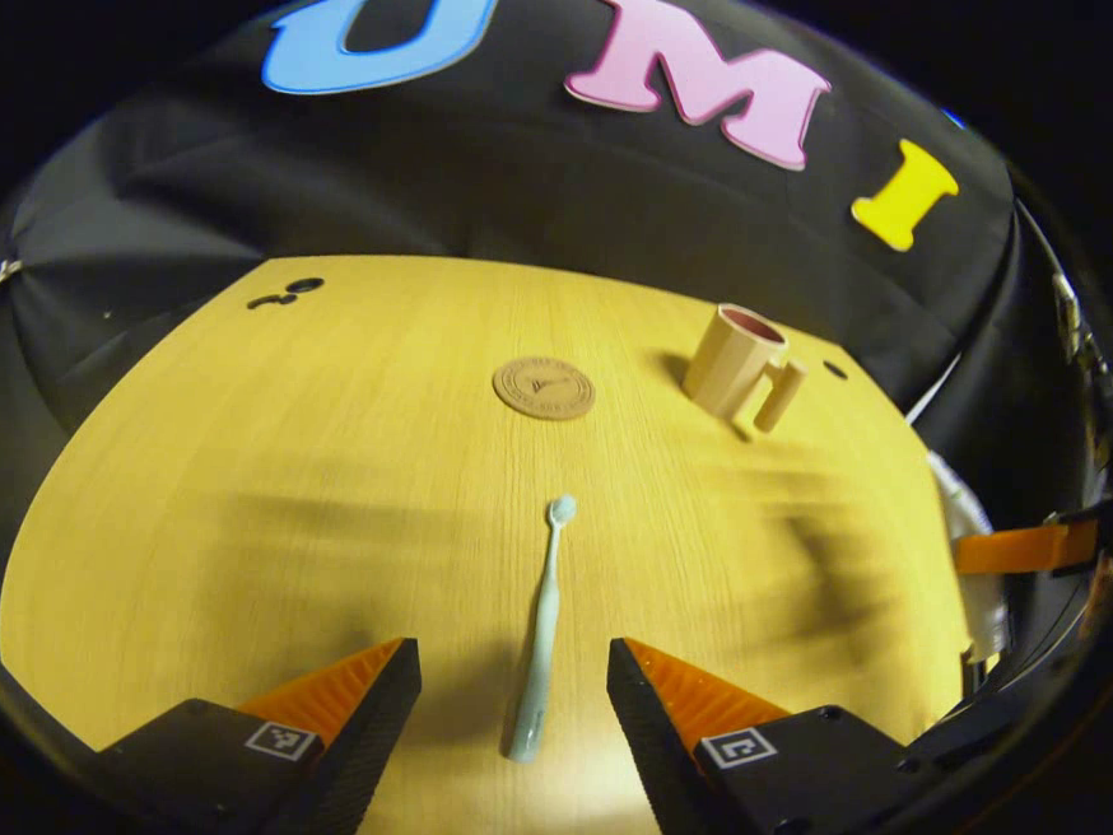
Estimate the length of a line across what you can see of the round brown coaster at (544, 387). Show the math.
Real size: about 8.9 cm
Opposite edges: (494, 388), (594, 388)
Size in the image = 594 - 494 = 100 px
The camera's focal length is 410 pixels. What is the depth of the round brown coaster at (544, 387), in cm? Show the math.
Depth = focal length * real size / size in the image = 410 * 8.9 / 100 = 36.5 cm
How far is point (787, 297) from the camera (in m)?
0.548
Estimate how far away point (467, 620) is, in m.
0.195
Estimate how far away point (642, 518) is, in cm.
26.3
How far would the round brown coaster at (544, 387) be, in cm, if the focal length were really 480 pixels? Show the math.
Depth = focal length * real size / size in the image = 480 * 8.9 / 100 = 42.7 cm
